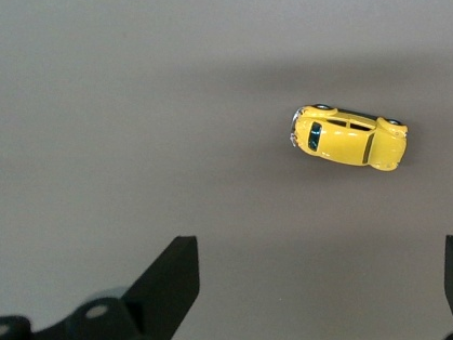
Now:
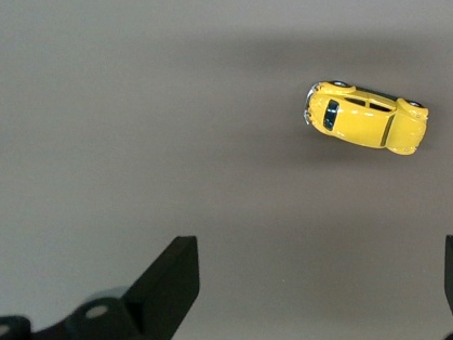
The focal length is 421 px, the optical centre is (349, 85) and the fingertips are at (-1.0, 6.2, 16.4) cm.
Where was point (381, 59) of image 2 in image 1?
[360, 81]
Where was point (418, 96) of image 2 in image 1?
[398, 114]
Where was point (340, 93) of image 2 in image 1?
[322, 116]
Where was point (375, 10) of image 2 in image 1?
[352, 36]
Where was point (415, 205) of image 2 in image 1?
[402, 218]
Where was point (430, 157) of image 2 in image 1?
[413, 171]
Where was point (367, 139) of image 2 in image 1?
[349, 157]
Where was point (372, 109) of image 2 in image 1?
[353, 129]
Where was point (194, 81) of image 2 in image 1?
[186, 111]
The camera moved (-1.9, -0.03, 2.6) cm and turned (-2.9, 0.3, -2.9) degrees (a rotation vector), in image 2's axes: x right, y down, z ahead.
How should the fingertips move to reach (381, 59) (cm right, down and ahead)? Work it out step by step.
Match in image 1: (360, 81)
Lens distortion: small
Without the rotation = (360, 81) rotated by (2.9, -0.3, 2.9) degrees = (359, 60)
Shift in x = 359 - 381 = -22 px
Pixels from centre = 359 - 349 = 10 px
Depth = (focal length * move right - pixels from centre * move ahead) / shift = (421 * (-1.9) - 10 * 2.6) / (-22) = (-799.9 - 26) / (-22) = -825.9 / (-22) = 37.5 cm
Right of the camera = (x - centre x) * depth / focal length = (381 - 349) * 37.5 / 421 = 2.9 cm
Down from the camera = (y - centre y) * depth / focal length = (59 - 85) * 37.5 / 421 = -2.3 cm
Offset = (right, down, depth) - fingertips = (2.9, -2.3, 37.5) - (-1.0, 6.2, 16.4) = (3.9, -8.5, 21.1) cm
Between the fingers? no
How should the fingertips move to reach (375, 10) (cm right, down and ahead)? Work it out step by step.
Match in image 1: (352, 36)
Lens distortion: small
Without the rotation = (352, 36) rotated by (2.9, -0.3, 2.9) degrees = (353, 14)
Shift in x = 353 - 375 = -22 px
Pixels from centre = 353 - 349 = 4 px
Depth = (focal length * move right - pixels from centre * move ahead) / shift = (421 * (-1.9) - 4 * 2.6) / (-22) = (-799.9 - 10.4) / (-22) = -810.3 / (-22) = 36.8 cm
Right of the camera = (x - centre x) * depth / focal length = (375 - 349) * 36.8 / 421 = 2.3 cm
Down from the camera = (y - centre y) * depth / focal length = (10 - 85) * 36.8 / 421 = -6.6 cm
Offset = (right, down, depth) - fingertips = (2.3, -6.6, 36.8) - (-1.0, 6.2, 16.4) = (3.3, -12.8, 20.4) cm
Between the fingers? no
